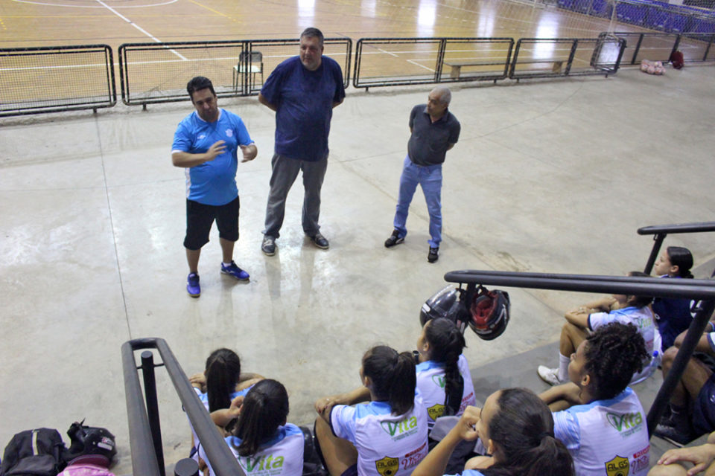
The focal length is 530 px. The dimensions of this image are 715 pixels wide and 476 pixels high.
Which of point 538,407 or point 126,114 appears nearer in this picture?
point 538,407

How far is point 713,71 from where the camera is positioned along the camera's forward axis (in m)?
16.9

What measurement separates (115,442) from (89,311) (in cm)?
145

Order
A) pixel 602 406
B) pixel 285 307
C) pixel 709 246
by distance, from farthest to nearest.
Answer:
1. pixel 709 246
2. pixel 285 307
3. pixel 602 406

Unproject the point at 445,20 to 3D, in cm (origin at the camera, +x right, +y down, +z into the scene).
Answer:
(418, -1033, 2512)

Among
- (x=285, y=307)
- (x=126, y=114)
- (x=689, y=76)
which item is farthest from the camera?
(x=689, y=76)

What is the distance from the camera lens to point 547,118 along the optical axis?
10.6 meters

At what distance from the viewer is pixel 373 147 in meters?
8.17

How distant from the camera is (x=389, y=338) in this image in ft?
14.5

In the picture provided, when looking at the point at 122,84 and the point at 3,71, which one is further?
the point at 3,71

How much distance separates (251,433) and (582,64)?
18.0 metres

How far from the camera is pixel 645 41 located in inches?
910

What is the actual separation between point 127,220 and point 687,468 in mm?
5222

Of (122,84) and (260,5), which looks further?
(260,5)

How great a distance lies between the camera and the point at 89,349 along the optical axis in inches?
157

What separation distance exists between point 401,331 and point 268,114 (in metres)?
5.74

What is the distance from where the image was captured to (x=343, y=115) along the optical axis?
948 cm

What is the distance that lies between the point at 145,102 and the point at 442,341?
7671mm

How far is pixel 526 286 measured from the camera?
293 centimetres

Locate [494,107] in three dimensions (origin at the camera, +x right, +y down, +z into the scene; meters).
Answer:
(2.82, -2.69, 10.92)

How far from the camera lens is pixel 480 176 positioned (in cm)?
766

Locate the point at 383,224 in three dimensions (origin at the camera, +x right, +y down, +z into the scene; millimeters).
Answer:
(308, -160, 6172)

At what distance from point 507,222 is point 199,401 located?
5448mm
